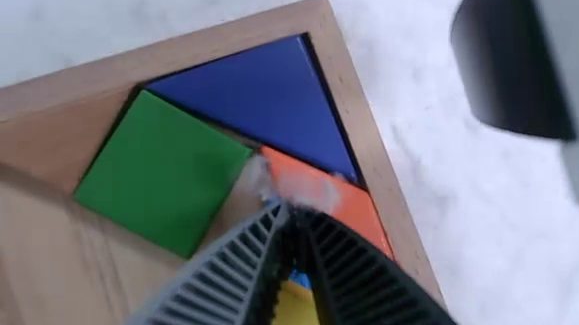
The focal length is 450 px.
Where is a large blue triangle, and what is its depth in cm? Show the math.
Pixel: (260, 92)
Opposite edges: (252, 139), (297, 35)
Size in the image = √((297 - 252)² + (139 - 35)²) = 113 px
Actual size ≈ 3.1 cm
Depth = focal length × actual size / size in the image = 450 × 3.1 / 113 = 12.3 cm
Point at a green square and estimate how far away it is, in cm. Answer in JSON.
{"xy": [159, 168], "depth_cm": 11.6}
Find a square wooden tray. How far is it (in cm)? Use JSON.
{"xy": [349, 92], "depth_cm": 12.6}
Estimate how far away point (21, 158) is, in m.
0.116
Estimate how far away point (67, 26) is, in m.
0.123
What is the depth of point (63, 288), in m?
0.116
